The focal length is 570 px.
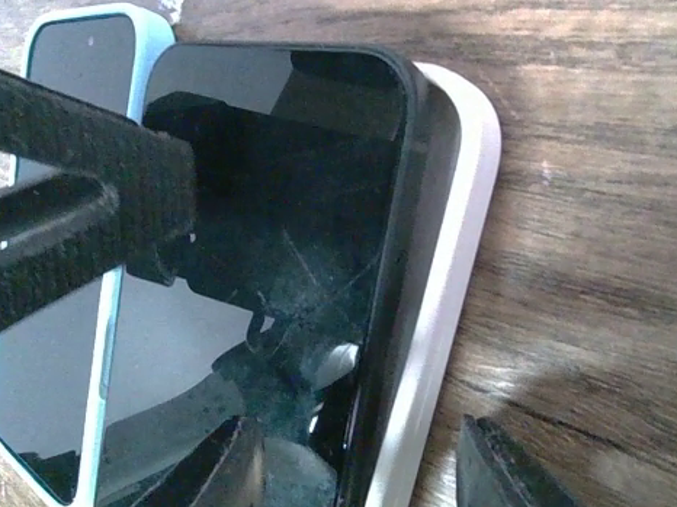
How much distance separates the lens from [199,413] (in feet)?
0.394

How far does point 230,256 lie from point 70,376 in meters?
0.089

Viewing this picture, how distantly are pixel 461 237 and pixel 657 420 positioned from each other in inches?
1.57

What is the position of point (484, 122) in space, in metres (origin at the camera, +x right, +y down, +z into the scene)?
(0.023, -0.021, 0.088)

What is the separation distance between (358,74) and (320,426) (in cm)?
6.1

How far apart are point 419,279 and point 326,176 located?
0.079 feet

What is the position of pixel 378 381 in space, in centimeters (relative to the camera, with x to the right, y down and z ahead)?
(0.7, 2.1, 9.5)

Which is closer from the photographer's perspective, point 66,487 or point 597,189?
point 597,189

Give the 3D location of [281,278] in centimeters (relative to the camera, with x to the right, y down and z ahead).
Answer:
(-1.1, 0.5, 10.6)

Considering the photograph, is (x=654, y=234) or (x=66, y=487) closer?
(x=654, y=234)

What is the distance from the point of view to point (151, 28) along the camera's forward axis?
15.3cm

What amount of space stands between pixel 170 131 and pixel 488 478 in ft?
0.316

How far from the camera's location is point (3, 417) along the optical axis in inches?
7.90

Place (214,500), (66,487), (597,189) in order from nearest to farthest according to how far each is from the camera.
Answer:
(214,500) → (597,189) → (66,487)

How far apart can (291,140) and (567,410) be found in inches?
2.62

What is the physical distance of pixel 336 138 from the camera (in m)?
0.098

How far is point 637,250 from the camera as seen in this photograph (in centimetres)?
8.5

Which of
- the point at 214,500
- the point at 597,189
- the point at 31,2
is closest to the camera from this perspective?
the point at 214,500

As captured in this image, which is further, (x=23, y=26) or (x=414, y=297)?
(x=23, y=26)

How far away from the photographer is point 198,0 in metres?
0.155

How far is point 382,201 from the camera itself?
0.300ft

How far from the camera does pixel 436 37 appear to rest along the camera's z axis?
10.8 cm

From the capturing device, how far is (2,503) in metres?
0.229
